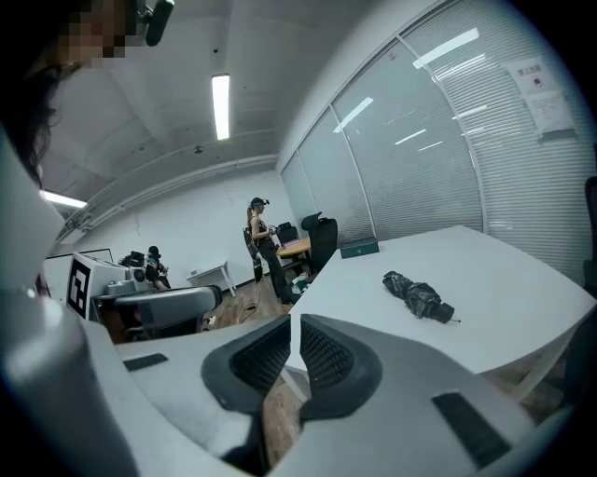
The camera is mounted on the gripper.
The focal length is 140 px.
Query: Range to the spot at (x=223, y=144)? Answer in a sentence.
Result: The depth is 8.6 feet.
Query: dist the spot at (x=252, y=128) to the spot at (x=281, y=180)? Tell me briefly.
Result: Approximately 4.6 feet.
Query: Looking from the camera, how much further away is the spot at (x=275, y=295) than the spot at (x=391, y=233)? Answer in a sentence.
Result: My estimate is 2.8 feet.
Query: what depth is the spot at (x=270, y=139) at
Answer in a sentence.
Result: The spot at (x=270, y=139) sits about 9.8 feet away.
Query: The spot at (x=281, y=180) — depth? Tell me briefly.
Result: 10.7 feet or so.
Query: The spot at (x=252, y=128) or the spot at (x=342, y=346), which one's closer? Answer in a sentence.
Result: The closer one is the spot at (x=342, y=346).
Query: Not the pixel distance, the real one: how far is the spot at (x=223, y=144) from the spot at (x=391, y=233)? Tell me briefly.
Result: ~11.9 feet
